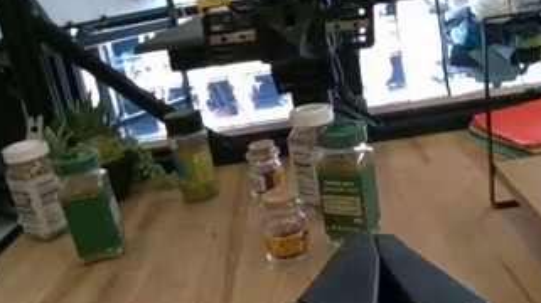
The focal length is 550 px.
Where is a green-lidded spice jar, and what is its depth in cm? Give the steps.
Position in the image: (349, 199)
Endpoints: (319, 182), (375, 176)
Span in the image = √((375 − 319)² + (182 − 176)²) = 56 px
True span ≈ 5.1 cm
Distance = focal length × true span / span in the image = 550 × 5.1 / 56 = 50.1 cm
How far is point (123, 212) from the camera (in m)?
0.653
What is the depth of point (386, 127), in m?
0.771
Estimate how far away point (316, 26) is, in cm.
56.3
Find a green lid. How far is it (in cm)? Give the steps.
Position in the image: (341, 135)
Endpoints: (319, 134), (366, 134)
Span in the image = 366 − 319 = 47 px
True span ≈ 4.3 cm
Distance = focal length × true span / span in the image = 550 × 4.3 / 47 = 50.3 cm
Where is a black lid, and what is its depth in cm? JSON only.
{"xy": [181, 120], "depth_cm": 65.2}
